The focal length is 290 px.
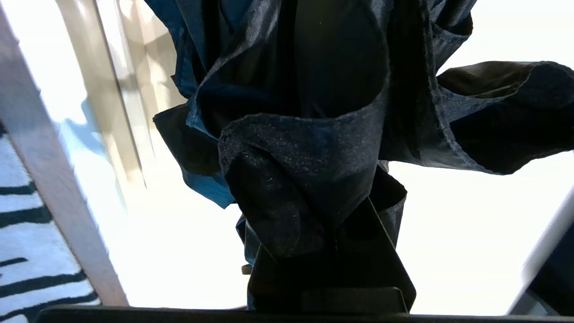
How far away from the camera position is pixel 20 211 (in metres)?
0.568

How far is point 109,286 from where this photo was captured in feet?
2.384

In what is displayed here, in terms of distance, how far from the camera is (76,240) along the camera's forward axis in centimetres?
63.6

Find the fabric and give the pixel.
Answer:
(304,135)

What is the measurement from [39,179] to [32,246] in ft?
0.553

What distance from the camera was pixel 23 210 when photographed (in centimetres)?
56.9

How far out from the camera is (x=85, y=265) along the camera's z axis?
67.3 cm

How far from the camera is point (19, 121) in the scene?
19.61 inches

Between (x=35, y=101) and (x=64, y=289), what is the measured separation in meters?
0.459

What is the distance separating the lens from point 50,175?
55.6 cm

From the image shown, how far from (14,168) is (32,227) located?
14.0 cm

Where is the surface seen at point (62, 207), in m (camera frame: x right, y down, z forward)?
(-0.464, 0.089, 0.591)

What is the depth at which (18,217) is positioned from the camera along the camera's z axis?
57.3cm

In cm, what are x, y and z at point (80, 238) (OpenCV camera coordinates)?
(-46.0, 16.7, 63.8)
